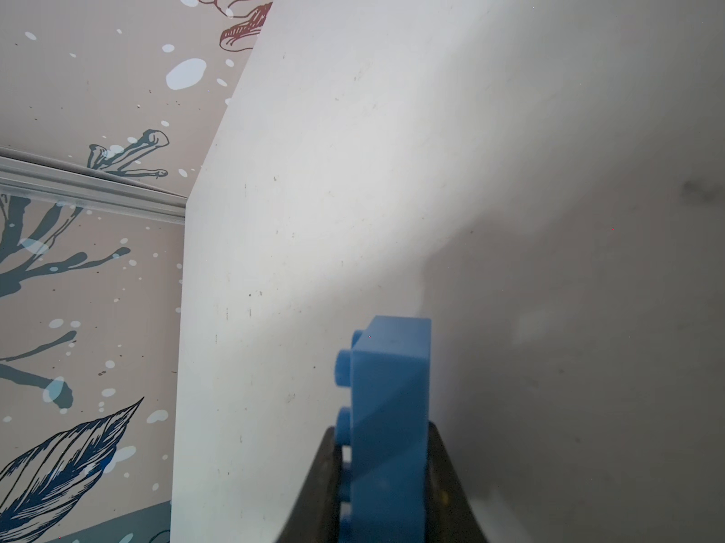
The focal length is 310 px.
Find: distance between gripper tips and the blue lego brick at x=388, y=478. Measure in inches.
1.0 in

